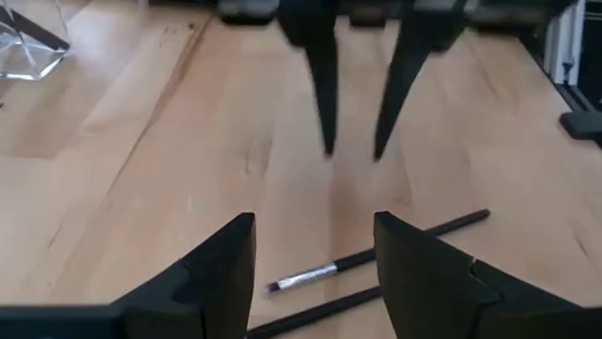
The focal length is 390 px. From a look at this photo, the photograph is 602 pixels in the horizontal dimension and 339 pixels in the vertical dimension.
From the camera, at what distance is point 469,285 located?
0.066m

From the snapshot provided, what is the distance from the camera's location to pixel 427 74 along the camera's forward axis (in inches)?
13.99

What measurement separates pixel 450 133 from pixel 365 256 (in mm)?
139

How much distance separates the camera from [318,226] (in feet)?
0.727

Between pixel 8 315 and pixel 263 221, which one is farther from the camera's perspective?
pixel 263 221

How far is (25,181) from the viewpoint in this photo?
0.745 ft

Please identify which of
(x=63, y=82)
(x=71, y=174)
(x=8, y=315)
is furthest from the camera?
(x=63, y=82)

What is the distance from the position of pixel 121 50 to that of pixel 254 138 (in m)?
0.177

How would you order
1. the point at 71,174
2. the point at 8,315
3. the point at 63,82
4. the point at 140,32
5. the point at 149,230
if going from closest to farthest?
the point at 8,315 < the point at 149,230 < the point at 71,174 < the point at 63,82 < the point at 140,32

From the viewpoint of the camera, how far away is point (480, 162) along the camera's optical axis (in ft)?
0.898

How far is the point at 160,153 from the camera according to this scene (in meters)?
0.254

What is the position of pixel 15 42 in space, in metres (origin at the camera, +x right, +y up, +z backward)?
(-0.240, 0.107, -0.307)

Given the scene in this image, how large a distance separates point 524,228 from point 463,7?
0.137m

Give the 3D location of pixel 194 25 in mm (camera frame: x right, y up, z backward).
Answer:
(-111, 150, -393)

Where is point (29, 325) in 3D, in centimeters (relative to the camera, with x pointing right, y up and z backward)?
(-2.5, -1.4, -3.4)

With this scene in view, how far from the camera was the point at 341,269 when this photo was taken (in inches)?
7.93

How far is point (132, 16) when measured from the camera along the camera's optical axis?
39.9 cm

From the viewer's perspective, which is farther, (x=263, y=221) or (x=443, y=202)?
(x=443, y=202)

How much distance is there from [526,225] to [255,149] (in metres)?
0.176

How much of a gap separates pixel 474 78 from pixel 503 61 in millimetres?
55

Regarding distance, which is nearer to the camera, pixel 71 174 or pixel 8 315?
pixel 8 315

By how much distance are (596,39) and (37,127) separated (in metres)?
0.546

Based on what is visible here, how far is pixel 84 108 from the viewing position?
282mm
